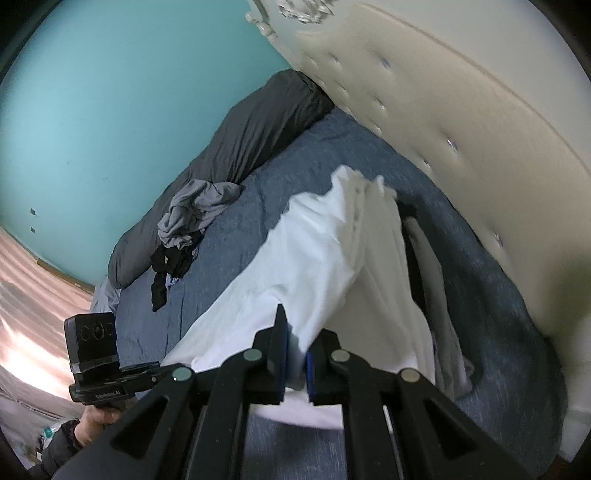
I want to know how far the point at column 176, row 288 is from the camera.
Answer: 88.7 cm
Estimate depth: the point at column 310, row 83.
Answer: 66.6 cm
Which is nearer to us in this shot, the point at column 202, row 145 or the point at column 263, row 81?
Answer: The point at column 263, row 81
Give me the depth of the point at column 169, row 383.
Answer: 5.8 cm
